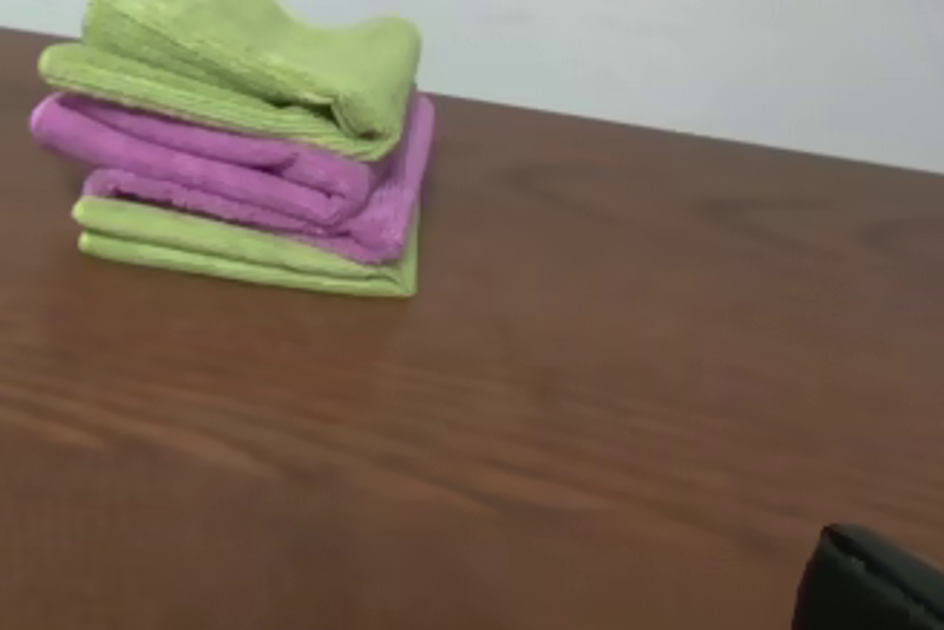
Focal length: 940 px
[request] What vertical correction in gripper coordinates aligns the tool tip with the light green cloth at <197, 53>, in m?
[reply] down 0.030 m
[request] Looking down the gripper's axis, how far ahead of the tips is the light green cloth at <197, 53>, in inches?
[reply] 12.3 in
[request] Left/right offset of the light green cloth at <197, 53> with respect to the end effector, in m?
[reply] left 0.068 m
